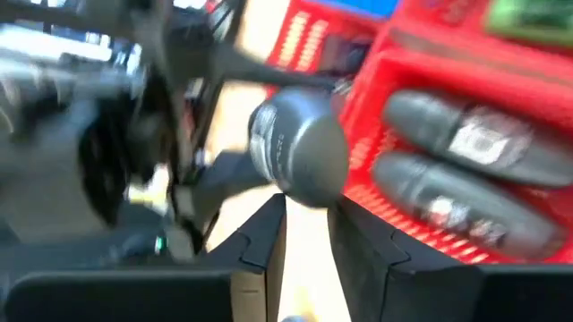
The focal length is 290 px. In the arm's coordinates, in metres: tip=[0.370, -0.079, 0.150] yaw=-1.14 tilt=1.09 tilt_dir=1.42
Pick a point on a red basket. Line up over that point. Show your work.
Red basket: at (432, 52)
Spot straight below the gripper: (474, 207)
Error right in the picture ≈ -0.008 m
Error up in the picture ≈ 0.097 m
Picture right, in the arm's axes = (cos(yaw), sin(yaw)) = (cos(-1.14), sin(-1.14)) = (0.418, -0.909)
Picture up, in the arm's axes = (-sin(yaw), cos(yaw)) = (0.909, 0.418)
Move = error right * picture right + error up * picture up = -0.008 * (0.418, -0.909) + 0.097 * (0.909, 0.418) = (0.085, 0.048) m
Goal = tip + move = (0.370, -0.079) + (0.085, 0.048) = (0.455, -0.031) m
Length of the move = sqrt(0.085^2 + 0.048^2) = 0.098 m
Lined up to begin with (within 0.02 m)? 0.098 >= 0.02, so no
